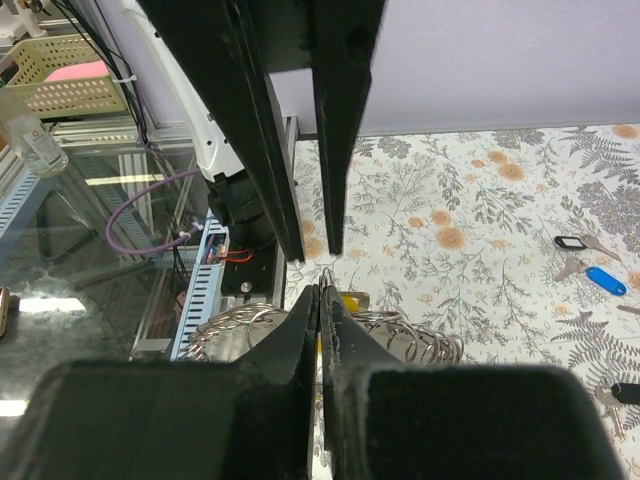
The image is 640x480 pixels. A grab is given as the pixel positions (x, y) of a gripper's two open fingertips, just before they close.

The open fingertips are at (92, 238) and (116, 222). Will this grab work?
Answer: No

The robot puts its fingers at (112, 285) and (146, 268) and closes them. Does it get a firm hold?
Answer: No

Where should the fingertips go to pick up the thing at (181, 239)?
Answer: [[104, 245], [122, 236]]

